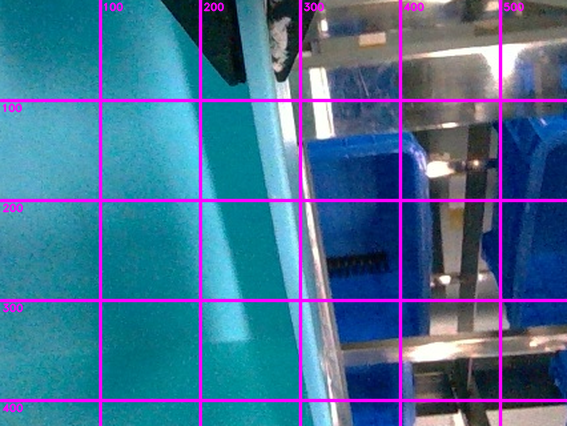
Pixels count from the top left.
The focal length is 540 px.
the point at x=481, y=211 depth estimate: 81 centimetres.
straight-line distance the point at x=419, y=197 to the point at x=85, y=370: 44 centimetres.
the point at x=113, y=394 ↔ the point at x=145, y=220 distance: 7 centimetres.
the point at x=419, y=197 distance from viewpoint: 59 centimetres.
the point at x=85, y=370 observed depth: 23 centimetres.
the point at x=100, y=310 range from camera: 23 centimetres.
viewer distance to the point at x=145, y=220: 21 centimetres.
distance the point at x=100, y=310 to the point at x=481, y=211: 70 centimetres.
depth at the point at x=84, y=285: 22 centimetres.
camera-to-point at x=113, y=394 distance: 22 centimetres.
